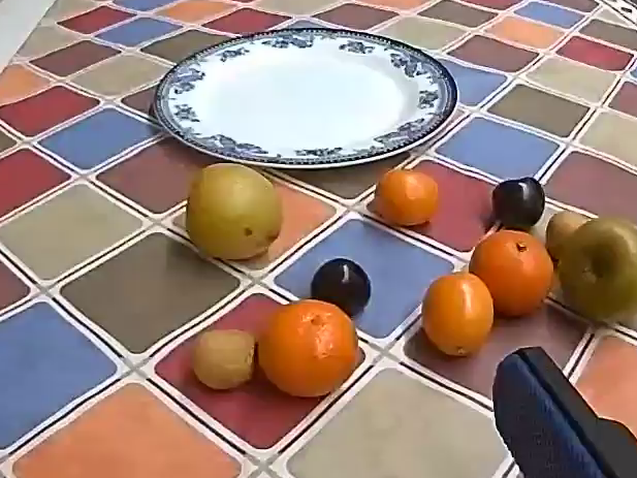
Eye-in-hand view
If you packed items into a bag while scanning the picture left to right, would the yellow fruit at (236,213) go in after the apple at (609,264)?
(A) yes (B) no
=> B
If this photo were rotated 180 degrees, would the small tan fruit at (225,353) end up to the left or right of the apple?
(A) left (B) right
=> B
